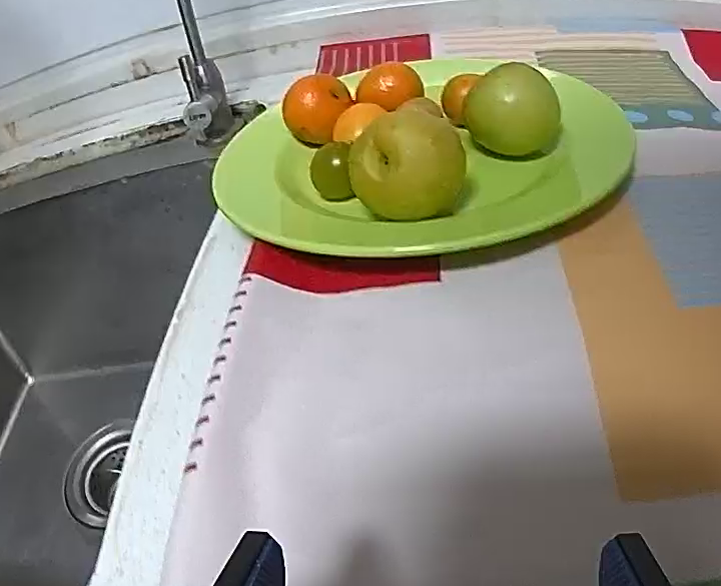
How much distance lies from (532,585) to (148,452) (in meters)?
0.141

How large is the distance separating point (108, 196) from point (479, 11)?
1.062 feet

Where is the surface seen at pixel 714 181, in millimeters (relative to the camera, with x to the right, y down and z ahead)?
(179, -64, 278)

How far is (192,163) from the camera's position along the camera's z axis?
43.4cm

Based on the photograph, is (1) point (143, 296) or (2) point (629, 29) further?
(1) point (143, 296)

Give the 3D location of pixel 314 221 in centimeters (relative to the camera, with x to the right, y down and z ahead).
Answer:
(-2.0, -3.2, 27.2)

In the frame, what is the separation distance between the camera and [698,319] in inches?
8.17

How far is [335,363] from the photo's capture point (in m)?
0.221

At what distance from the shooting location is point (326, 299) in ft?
0.820

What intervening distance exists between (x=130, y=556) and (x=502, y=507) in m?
0.120

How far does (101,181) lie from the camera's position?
448mm

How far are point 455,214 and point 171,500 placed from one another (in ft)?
0.553

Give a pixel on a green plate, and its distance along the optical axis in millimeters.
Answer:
(570, 187), 262 millimeters

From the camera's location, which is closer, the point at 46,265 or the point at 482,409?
the point at 482,409

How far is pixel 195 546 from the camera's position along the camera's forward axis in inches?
6.43

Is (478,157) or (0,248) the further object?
(0,248)

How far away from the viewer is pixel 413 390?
206mm

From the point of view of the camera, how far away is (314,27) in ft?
1.567
